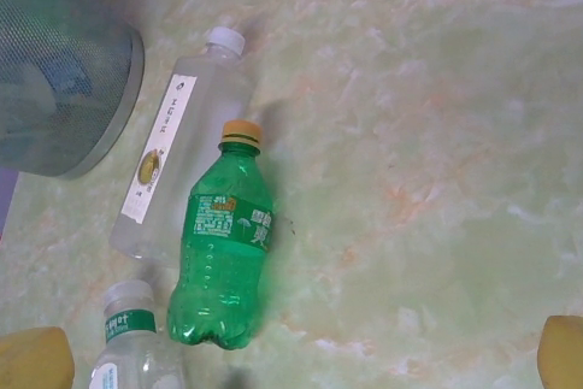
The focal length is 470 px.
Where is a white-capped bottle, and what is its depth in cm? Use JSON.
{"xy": [210, 89], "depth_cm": 37.7}
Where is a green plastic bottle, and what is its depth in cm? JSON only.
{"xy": [228, 220], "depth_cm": 31.3}
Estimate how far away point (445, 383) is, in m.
0.252
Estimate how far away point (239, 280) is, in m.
0.313
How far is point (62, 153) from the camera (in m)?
0.511
